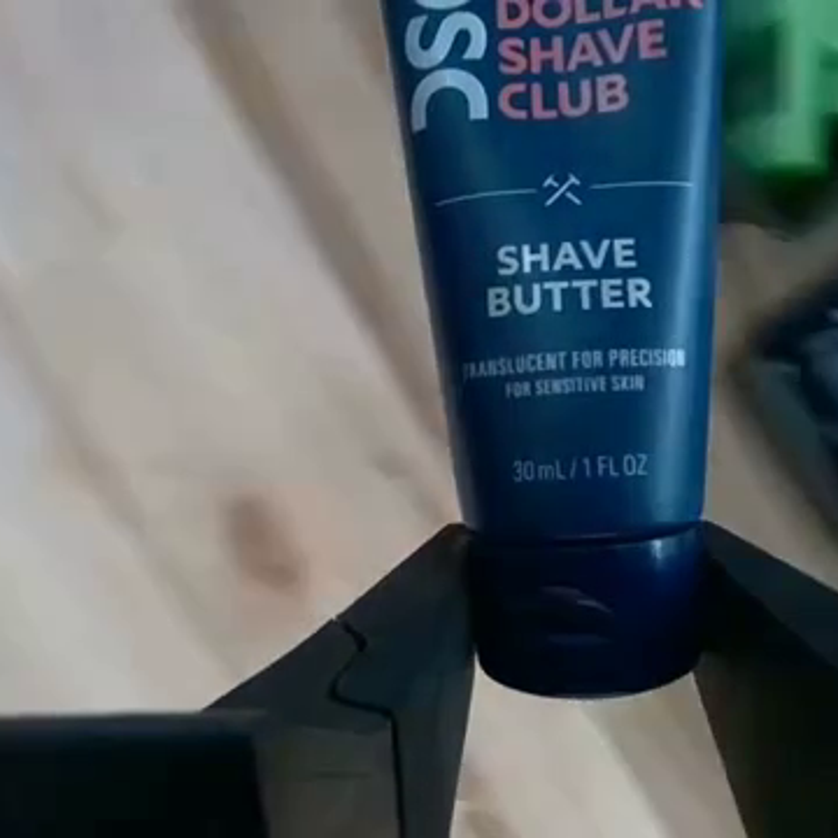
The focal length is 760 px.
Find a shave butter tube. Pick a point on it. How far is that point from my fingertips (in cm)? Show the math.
Where the fingertips would meet: at (592, 549), depth ≈ 10.9 cm
Shave butter tube: at (557, 91), depth ≈ 8.1 cm
Ahead = object depth − fingertip depth = 8.1 − 10.9 = -2.8 cm
Right of the fingertips ≈ -0.6 cm
Down from the fingertips ≈ -5.4 cm
Straight-line distance = √(ahead² + right² + down²) = √((-2.8)² + (-0.6)² + (-5.4)²) = 6.1 cm
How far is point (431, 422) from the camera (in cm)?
25.3
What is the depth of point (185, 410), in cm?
23.9
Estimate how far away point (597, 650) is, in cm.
8.7
